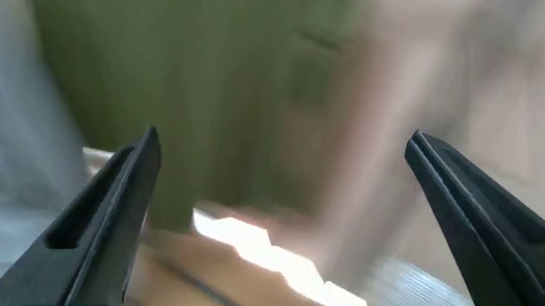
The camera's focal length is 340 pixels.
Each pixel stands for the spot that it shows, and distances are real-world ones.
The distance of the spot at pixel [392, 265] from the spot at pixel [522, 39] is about 19.0 inches.
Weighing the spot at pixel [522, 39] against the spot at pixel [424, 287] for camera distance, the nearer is the spot at pixel [522, 39].
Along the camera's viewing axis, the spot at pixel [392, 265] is 28.8 inches out.
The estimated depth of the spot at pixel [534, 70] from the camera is 22.1 inches.
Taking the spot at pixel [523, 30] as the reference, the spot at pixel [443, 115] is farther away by 4.6 inches.
